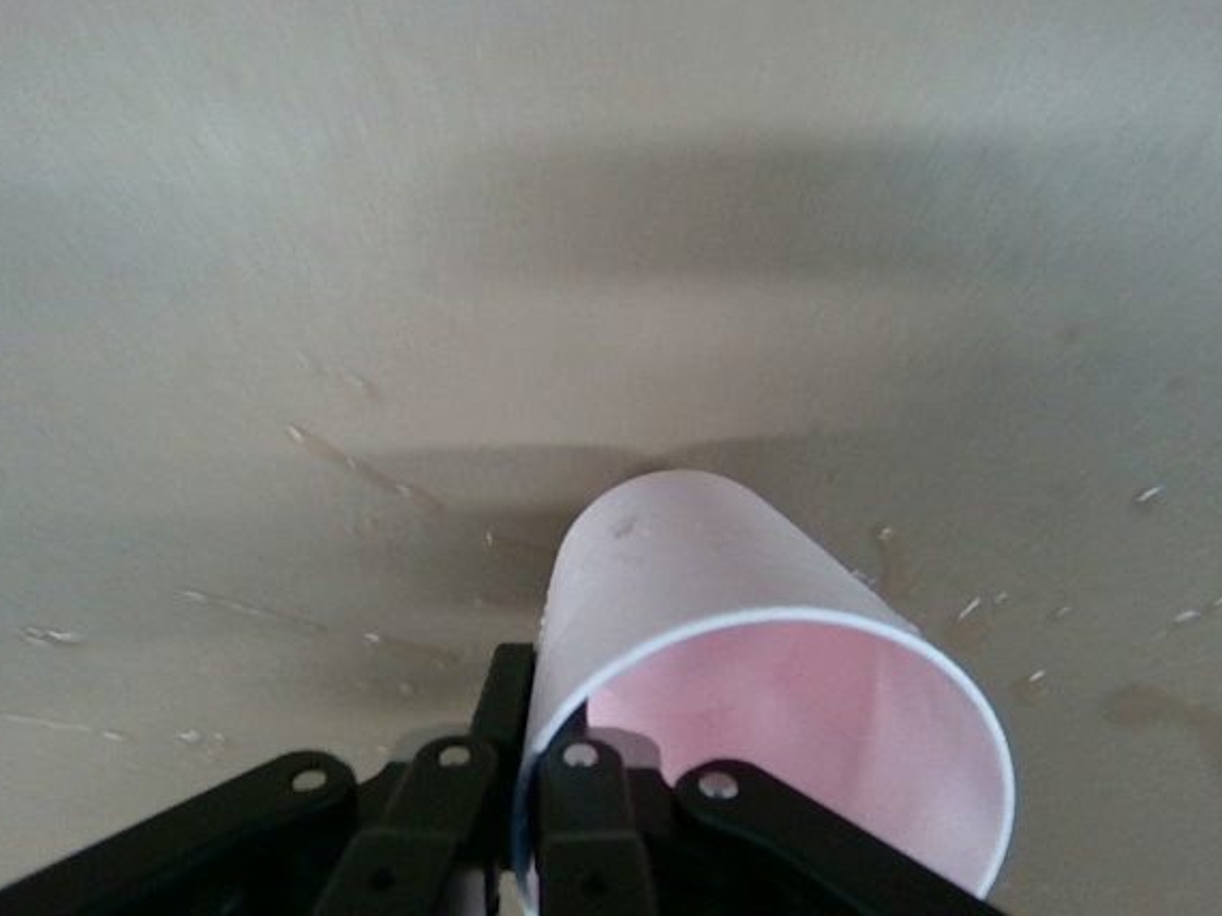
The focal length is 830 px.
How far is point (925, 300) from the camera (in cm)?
21.0
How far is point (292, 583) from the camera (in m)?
0.23
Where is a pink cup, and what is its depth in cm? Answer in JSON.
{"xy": [700, 621], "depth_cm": 11.8}
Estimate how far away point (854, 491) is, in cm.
22.3
